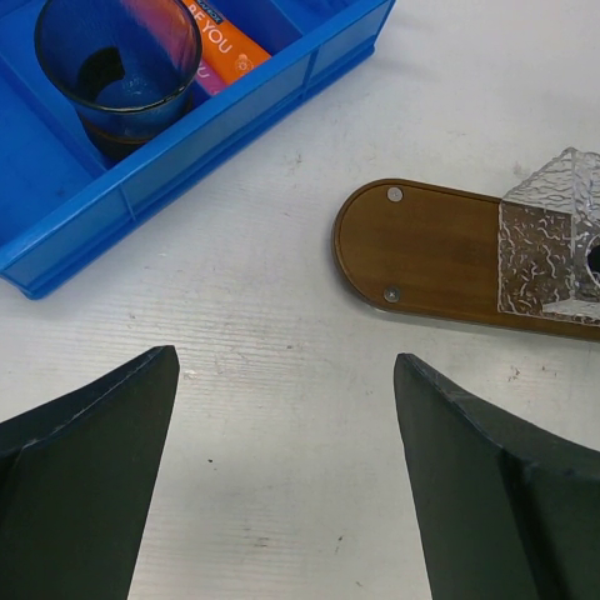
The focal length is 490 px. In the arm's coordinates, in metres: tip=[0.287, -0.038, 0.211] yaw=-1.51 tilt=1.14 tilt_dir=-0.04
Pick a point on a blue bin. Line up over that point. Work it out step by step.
Blue bin: at (9, 186)
Where the gripper would land: (238, 398)
Offset right in the image ≈ -0.163 m
Offset up in the image ≈ 0.138 m
Image right, in the arm's axes = (cos(yaw), sin(yaw)) = (cos(-1.51), sin(-1.51)) = (0.061, -0.998)
Image up, in the arm's axes = (-sin(yaw), cos(yaw)) = (0.998, 0.061)
Move = offset right × image right + offset up × image up = -0.163 × (0.061, -0.998) + 0.138 × (0.998, 0.061) = (0.128, 0.171) m
Goal = tip + move = (0.287, -0.038) + (0.128, 0.171) = (0.415, 0.133) m
Distance to move = √(0.128² + 0.171²) = 0.214 m
Lined up before moving (within 0.02 m)? 0.214 ≥ 0.02, so no
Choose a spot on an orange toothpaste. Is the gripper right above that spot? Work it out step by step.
Orange toothpaste: at (231, 53)
Where the gripper would land: (238, 398)
Offset right in the image ≈ -0.017 m
Offset up in the image ≈ 0.249 m
Image right, in the arm's axes = (cos(yaw), sin(yaw)) = (cos(-1.51), sin(-1.51)) = (0.061, -0.998)
Image up, in the arm's axes = (-sin(yaw), cos(yaw)) = (0.998, 0.061)
Move = offset right × image right + offset up × image up = -0.017 × (0.061, -0.998) + 0.249 × (0.998, 0.061) = (0.247, 0.032) m
Goal = tip + move = (0.287, -0.038) + (0.247, 0.032) = (0.534, -0.006) m
Distance to move = √(0.247² + 0.032²) = 0.249 m
Lined up (within 0.02 m)? 0.249 ≥ 0.02, so no
